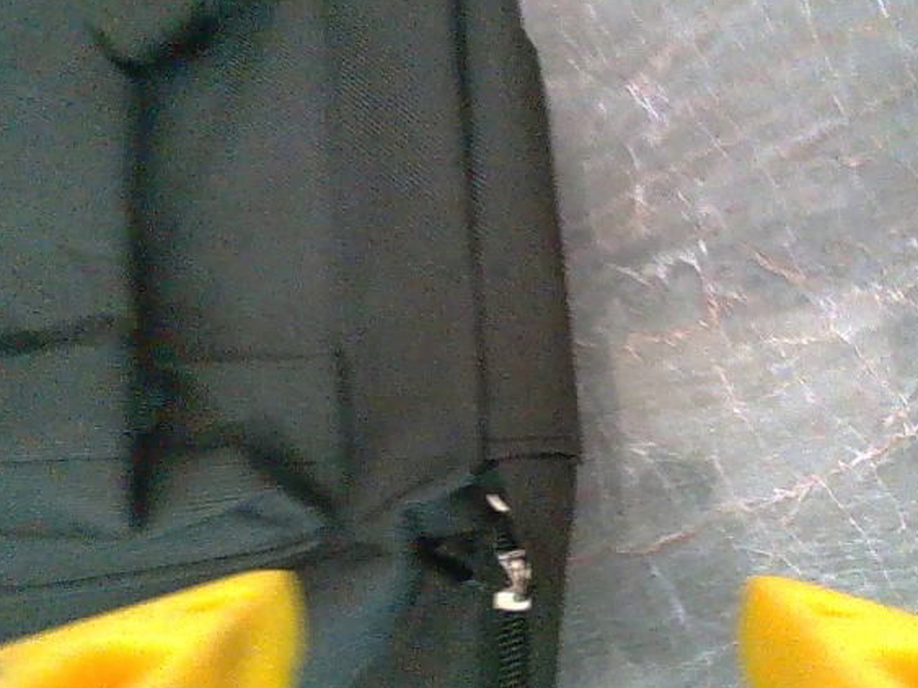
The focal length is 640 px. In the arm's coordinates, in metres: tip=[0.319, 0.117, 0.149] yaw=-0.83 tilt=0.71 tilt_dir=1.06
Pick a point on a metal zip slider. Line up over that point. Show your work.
Metal zip slider: pixel (509, 573)
Going straight down, the gripper lands at: (620, 544)
Error right in the picture ≈ -0.013 m
Error up in the picture ≈ 0.000 m
Picture right, in the arm's axes = (cos(yaw), sin(yaw)) = (cos(-0.83), sin(-0.83)) = (0.675, -0.738)
Picture up, in the arm's axes = (-sin(yaw), cos(yaw)) = (0.738, 0.675)
Move = error right × picture right + error up × picture up = -0.013 × (0.675, -0.738) + 0.000 × (0.738, 0.675) = (-0.009, 0.010) m
Goal = tip + move = (0.319, 0.117) + (-0.009, 0.010) = (0.310, 0.127) m
Distance to move = √((-0.009)² + 0.010²) = 0.013 m
Lined up to begin with (within 0.02 m)? 0.013 < 0.02, so yes
